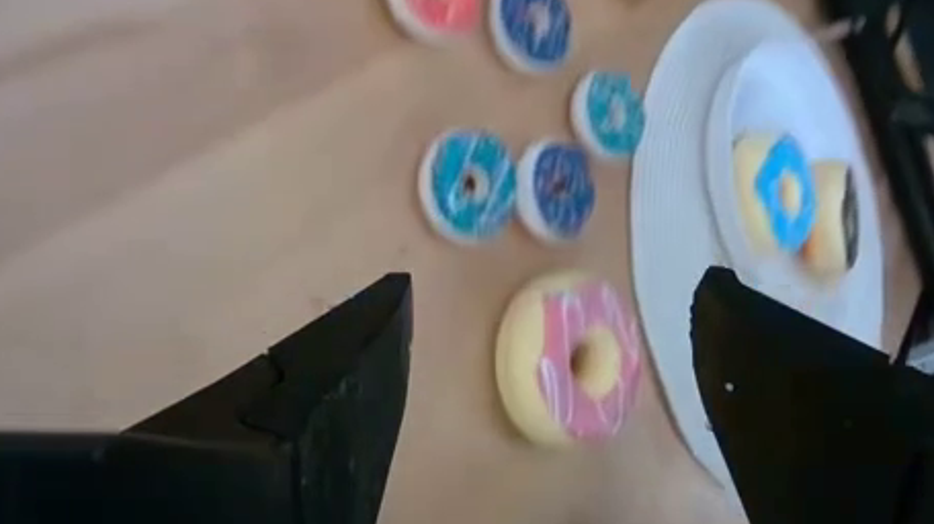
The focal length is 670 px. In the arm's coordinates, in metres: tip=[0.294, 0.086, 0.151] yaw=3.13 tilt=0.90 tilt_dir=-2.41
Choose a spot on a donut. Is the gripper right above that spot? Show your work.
Donut: at (570, 338)
Going straight down, the gripper lands at: (185, 312)
Gap right in the picture ≈ 0.165 m
Gap up in the picture ≈ -0.009 m
Picture right, in the arm's axes = (cos(yaw), sin(yaw)) = (cos(3.13), sin(3.13)) = (-1.000, 0.012)
Picture up, in the arm's axes = (-sin(yaw), cos(yaw)) = (-0.012, -1.000)
Move = gap right × picture right + gap up × picture up = 0.165 × (-1.000, 0.012) + (-0.009) × (-0.012, -1.000) = (-0.165, 0.011) m
Goal = tip + move = (0.294, 0.086) + (-0.165, 0.011) = (0.129, 0.097) m
Length of the move = √((-0.165)² + 0.011²) = 0.165 m
Lined up (within 0.02 m)? 0.165 ≥ 0.02, so no
